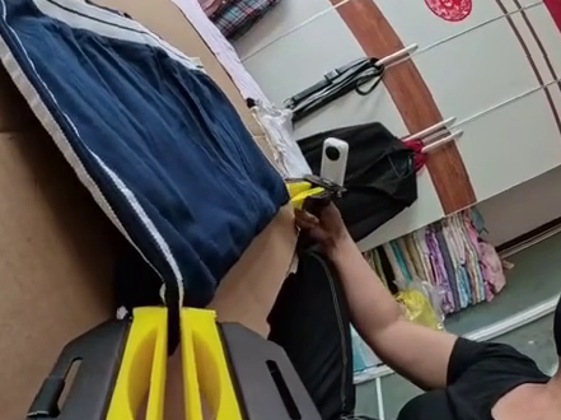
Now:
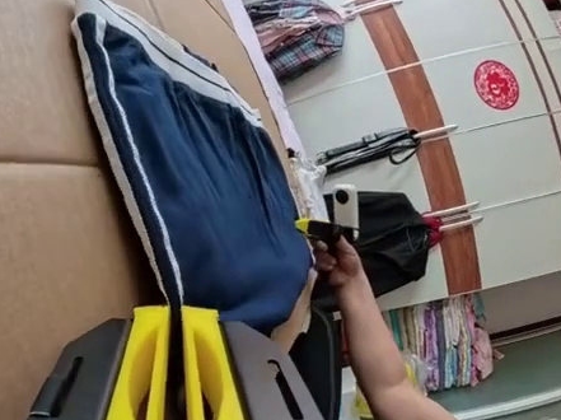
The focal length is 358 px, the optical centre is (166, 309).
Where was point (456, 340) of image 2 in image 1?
[462, 259]
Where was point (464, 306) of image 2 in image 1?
[464, 222]
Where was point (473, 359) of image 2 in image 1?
[484, 274]
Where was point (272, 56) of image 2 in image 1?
[217, 16]
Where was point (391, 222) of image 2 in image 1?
[372, 152]
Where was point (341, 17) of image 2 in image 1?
out of view
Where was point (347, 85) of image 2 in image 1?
[298, 28]
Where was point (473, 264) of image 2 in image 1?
[463, 178]
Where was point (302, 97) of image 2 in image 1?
[255, 49]
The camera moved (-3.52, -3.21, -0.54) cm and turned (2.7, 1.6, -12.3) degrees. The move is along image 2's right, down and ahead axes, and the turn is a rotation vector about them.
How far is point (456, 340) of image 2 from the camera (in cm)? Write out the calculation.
Same point in image 1: (462, 259)
Lens distortion: too large to triangulate
Estimated depth ≈ 200.2 cm
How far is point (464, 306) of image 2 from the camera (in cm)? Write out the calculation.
Same point in image 1: (464, 222)
Lens distortion: too large to triangulate
Estimated depth ≈ 195.6 cm
